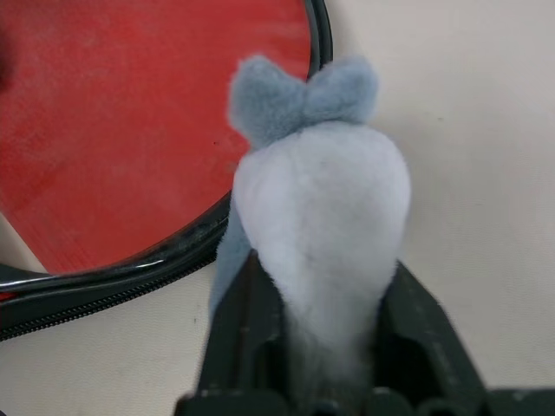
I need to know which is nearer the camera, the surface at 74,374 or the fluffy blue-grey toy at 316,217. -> The fluffy blue-grey toy at 316,217.
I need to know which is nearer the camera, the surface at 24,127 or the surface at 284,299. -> The surface at 284,299.
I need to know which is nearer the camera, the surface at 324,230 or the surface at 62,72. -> The surface at 324,230.
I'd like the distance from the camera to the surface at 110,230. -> 13.9 cm.
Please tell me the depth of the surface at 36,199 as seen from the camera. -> 14.2 cm.
